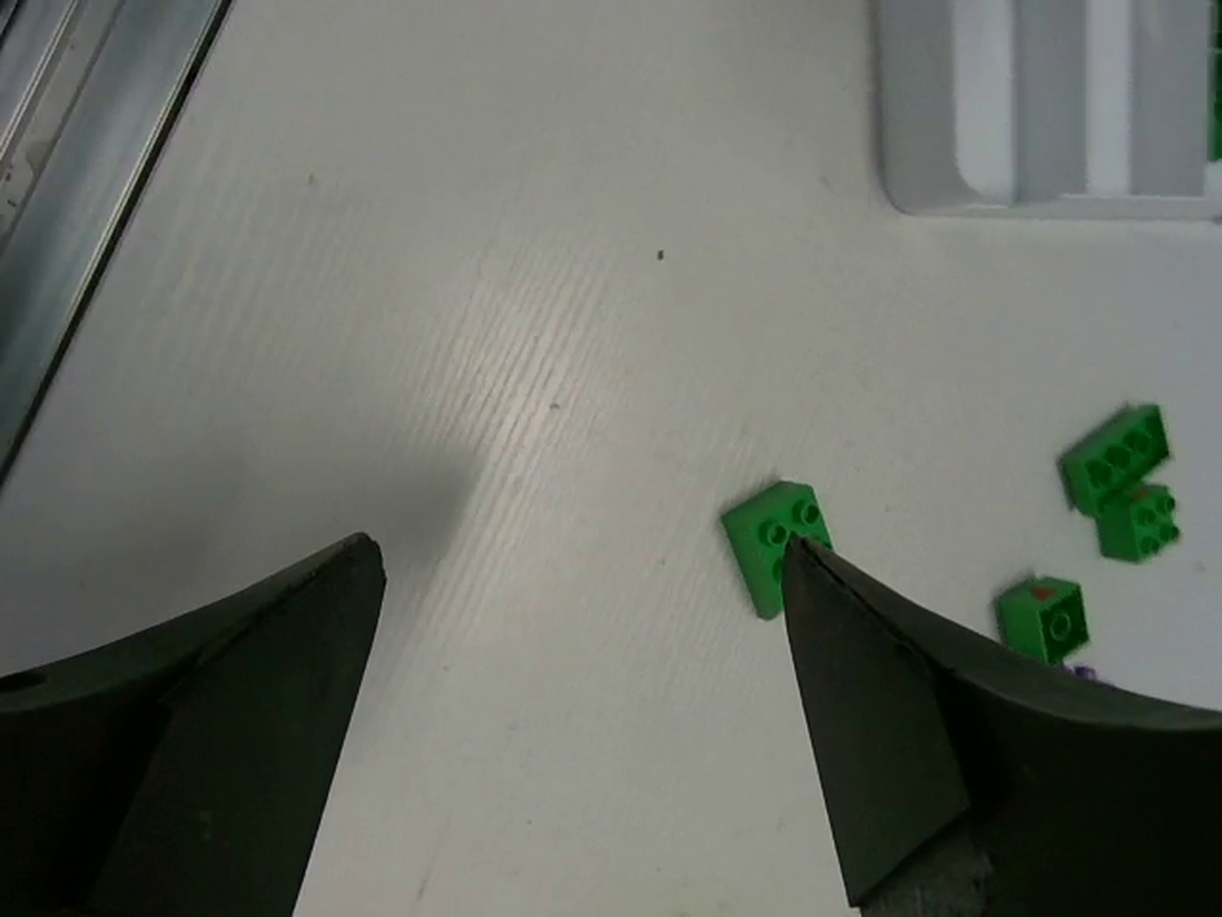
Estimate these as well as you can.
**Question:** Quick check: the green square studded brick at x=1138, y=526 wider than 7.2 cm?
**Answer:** nope

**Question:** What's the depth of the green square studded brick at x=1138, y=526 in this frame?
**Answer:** 36.9 cm

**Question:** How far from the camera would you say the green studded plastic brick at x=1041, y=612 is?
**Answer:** 34.7 cm

